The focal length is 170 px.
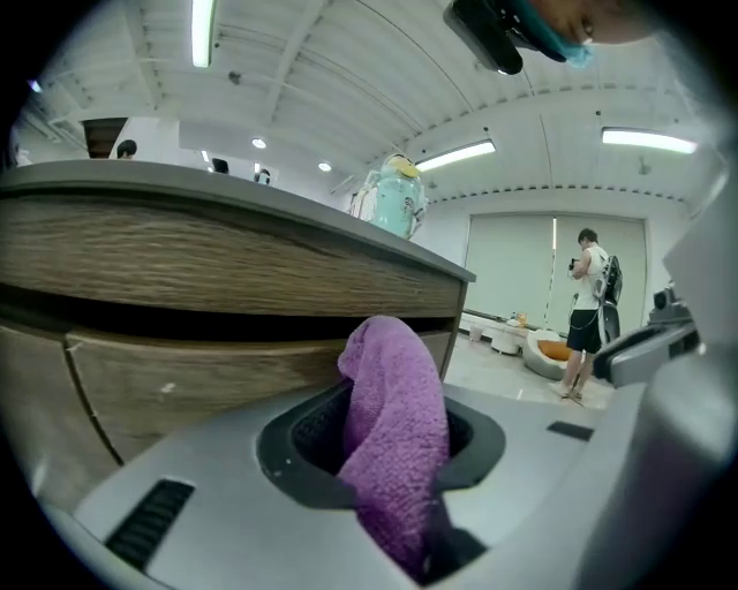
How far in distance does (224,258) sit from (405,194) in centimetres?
28.1

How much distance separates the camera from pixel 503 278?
2.880 metres

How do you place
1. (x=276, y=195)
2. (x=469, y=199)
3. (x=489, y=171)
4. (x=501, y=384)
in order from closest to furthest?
(x=276, y=195), (x=501, y=384), (x=489, y=171), (x=469, y=199)

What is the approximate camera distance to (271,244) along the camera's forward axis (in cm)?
8.3

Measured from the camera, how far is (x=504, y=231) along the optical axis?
2.865 m

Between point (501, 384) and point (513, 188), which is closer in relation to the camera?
point (501, 384)

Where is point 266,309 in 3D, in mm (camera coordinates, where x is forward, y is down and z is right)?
(88, 8, -58)

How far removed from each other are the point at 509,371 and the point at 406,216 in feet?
7.447

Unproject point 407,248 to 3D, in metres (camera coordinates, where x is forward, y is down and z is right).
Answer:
(0.139, -0.038, 0.029)

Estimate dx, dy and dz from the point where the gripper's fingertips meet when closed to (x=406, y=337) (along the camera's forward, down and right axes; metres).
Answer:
(-0.015, -0.030, 0.011)

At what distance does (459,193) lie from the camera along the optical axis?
3219mm

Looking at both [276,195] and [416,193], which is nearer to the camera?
[276,195]

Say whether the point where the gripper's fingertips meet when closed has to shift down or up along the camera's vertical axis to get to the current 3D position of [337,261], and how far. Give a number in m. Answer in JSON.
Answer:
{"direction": "up", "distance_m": 0.075}

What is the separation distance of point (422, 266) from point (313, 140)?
3.340 m

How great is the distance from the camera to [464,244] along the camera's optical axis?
3436mm

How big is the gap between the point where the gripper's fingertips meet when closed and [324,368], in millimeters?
45

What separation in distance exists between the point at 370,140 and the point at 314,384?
10.724 feet

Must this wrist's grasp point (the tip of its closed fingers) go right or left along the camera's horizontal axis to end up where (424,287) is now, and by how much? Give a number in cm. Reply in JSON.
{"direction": "right", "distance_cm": 4.6}

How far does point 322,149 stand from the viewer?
2.334 meters

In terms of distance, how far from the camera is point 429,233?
4062mm

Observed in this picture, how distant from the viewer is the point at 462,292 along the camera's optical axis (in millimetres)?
235

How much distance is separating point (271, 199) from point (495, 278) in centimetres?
381.8

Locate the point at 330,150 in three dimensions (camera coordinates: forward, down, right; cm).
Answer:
(241.2, -244.7, -71.4)

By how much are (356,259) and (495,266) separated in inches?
149.63

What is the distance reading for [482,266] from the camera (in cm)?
319.7

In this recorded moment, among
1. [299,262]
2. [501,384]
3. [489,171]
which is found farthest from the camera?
[489,171]
